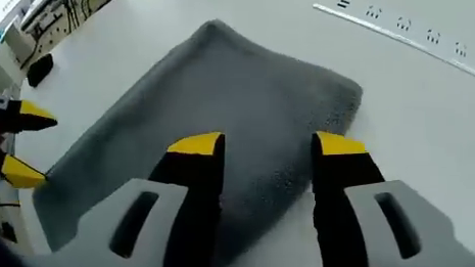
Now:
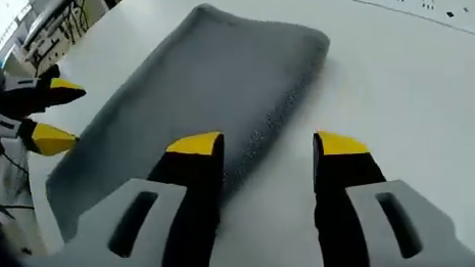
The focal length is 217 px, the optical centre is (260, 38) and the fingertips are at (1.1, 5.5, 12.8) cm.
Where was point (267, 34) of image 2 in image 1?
[288, 73]
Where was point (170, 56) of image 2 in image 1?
[172, 79]
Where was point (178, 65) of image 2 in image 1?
[182, 89]
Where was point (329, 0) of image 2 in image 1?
[360, 32]
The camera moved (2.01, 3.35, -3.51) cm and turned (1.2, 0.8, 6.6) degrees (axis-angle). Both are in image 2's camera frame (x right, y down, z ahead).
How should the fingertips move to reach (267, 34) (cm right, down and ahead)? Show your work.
Match in image 1: (288, 73)
Lens distortion: small
Corrected for the turn = (288, 73) rotated by (-1.2, -0.8, -6.6) degrees = (289, 74)
Disparity in y = 74 − 34 = 40 px
Pixels from centre = 74 − 38 = 36 px
Depth = (focal length × move down − pixels from centre × move ahead) ÷ disparity = (217 × 3.35 − 36 × (-3.51)) ÷ 40 = (726.95 − (-126.36)) ÷ 40 = 853.31 ÷ 40 = 21.3 cm
Right of the camera = (x − centre x) × depth ÷ focal length = (267 − 260) × 21.3 ÷ 217 = 0.7 cm
Down from the camera = (y − centre y) × depth ÷ focal length = (34 − 38) × 21.3 ÷ 217 = -0.4 cm
From the fingertips = (right, down, depth) − fingertips = (0.7, -0.4, 21.3) − (1.1, 5.5, 12.8) = (-0.4, -5.9, 8.5) cm
Would closing now pinch that exact spot? no
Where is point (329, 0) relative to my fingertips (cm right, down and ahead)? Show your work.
Match in image 1: (360, 32)
Lens distortion: too large to triangulate
Depth by eye ≈ 26.6 cm
Right of the camera ≈ 8.8 cm
Down from the camera ≈ -4.9 cm
From the fingertips = (right, down, depth) − fingertips = (8.8, -4.9, 26.6) − (1.1, 5.5, 12.8) = (7.7, -10.4, 13.8) cm
Would closing now pinch that exact spot? no
